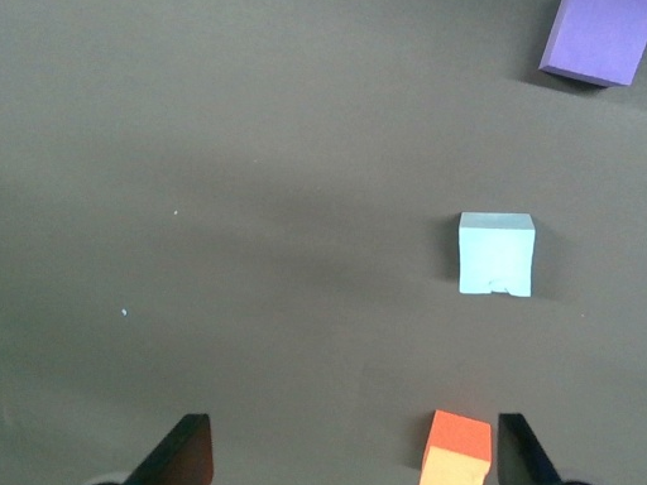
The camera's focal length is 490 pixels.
(1) Where the blue block located at (497, 254) is the reference, is the purple block located at (599, 32) right or left of it in the photo?
Solution: Right
(2) Is the gripper opening of 10 centimeters wide enough to fit around the blue block located at (497, 254)?
Solution: Yep
(3) Direction in the image for moving the orange block located at (456, 461) to the blue block located at (497, 254)? Answer up or down.
Solution: Up
(4) The orange block located at (456, 461) is the target. Which way does the purple block located at (599, 32) have to move in the image to reach it, right or left?
Solution: Left
(5) The orange block located at (456, 461) won't move. To reach it, does the purple block located at (599, 32) go up or down in the image?
Solution: Down
